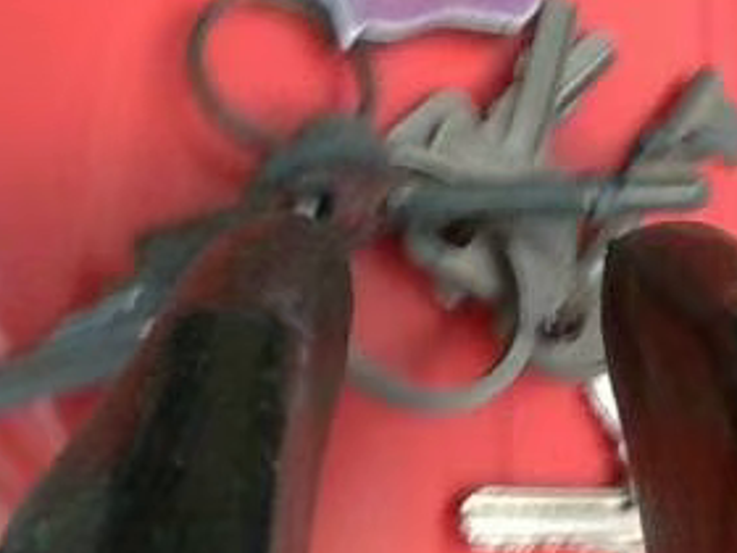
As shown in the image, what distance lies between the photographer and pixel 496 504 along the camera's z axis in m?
0.128

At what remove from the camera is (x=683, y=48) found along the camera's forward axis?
16.3cm

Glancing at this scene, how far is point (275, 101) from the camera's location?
0.422ft

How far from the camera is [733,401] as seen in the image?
6.9 cm

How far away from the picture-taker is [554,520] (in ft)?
0.427

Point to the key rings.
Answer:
[467, 196]

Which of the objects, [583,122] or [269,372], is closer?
[269,372]

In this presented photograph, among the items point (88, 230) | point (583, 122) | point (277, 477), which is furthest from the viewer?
point (583, 122)

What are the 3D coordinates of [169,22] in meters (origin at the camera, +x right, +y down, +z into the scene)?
(-0.024, -0.031, 0.125)

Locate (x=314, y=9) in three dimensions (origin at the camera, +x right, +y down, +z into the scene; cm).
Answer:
(-0.7, -3.4, 13.3)

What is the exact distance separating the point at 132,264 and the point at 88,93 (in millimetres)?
20

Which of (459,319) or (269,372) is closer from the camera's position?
(269,372)

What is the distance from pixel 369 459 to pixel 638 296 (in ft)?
0.134

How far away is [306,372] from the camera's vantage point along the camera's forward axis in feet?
0.240

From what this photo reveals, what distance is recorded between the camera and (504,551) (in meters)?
0.129

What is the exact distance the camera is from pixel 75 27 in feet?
0.395
